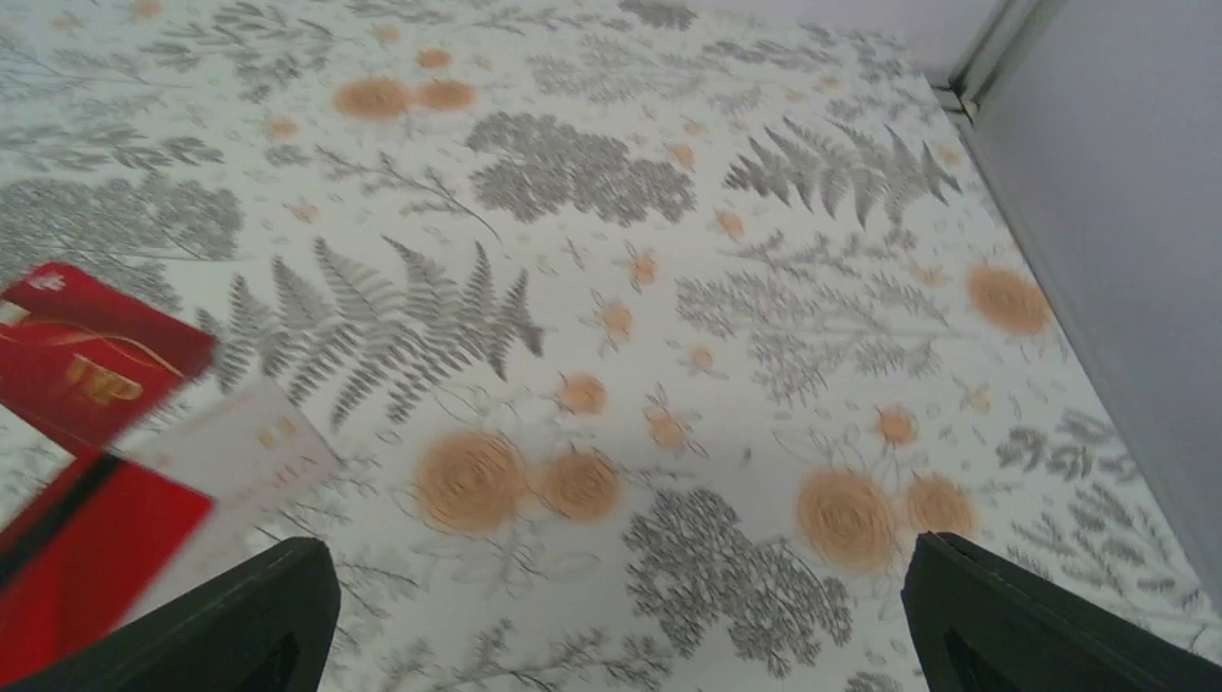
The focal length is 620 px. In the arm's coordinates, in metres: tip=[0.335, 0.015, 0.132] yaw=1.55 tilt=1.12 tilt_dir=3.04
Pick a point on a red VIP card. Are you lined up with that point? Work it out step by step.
Red VIP card: pixel (100, 353)
Where the gripper would land if it went straight down: below the image
Offset right in the image ~ -0.186 m
Offset up in the image ~ 0.109 m
Image right, in the arm's axes = (cos(yaw), sin(yaw)) = (cos(1.55), sin(1.55)) = (0.021, 1.000)
Image up, in the arm's axes = (-sin(yaw), cos(yaw)) = (-1.000, 0.021)
Move = offset right * image right + offset up * image up = -0.186 * (0.021, 1.000) + 0.109 * (-1.000, 0.021) = (-0.113, -0.184) m
Target = tip + move = (0.335, 0.015) + (-0.113, -0.184) = (0.222, -0.169) m
Length of the move = sqrt((-0.113)**2 + (-0.184)**2) = 0.216 m
Lined up (within 0.02 m)? 0.216 >= 0.02, so no
